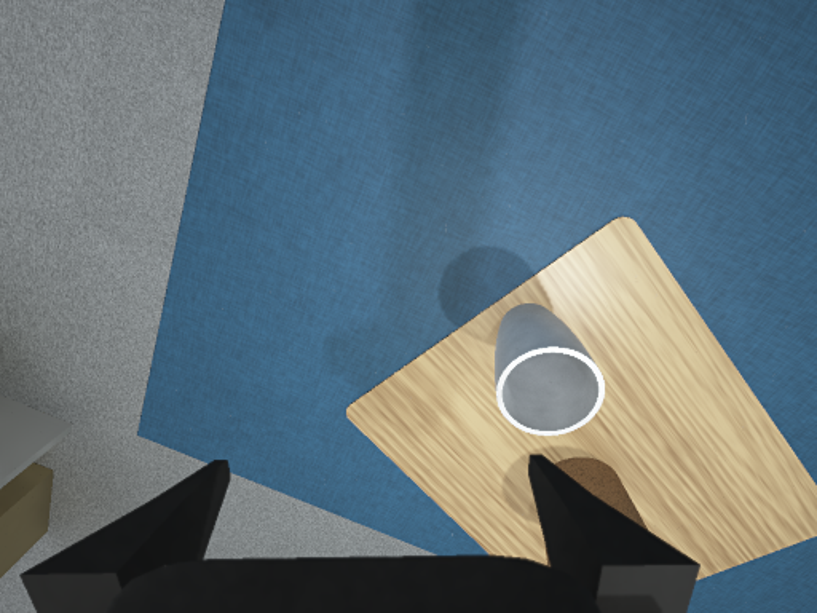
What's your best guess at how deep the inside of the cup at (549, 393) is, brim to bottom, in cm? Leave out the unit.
8.9
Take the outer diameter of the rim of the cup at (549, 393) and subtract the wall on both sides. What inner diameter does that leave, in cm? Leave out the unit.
6.1
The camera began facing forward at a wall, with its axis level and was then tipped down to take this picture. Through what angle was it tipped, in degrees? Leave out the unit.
66
